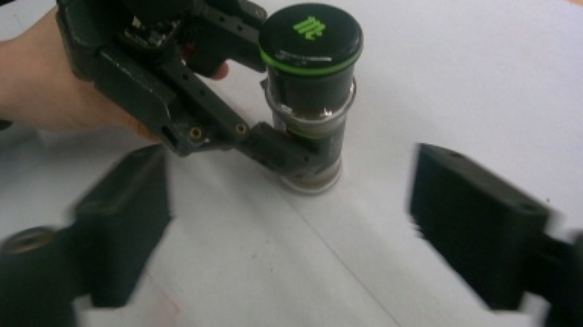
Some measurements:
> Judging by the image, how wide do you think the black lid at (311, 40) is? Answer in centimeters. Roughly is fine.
4 cm
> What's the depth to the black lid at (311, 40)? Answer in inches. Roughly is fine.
5 in
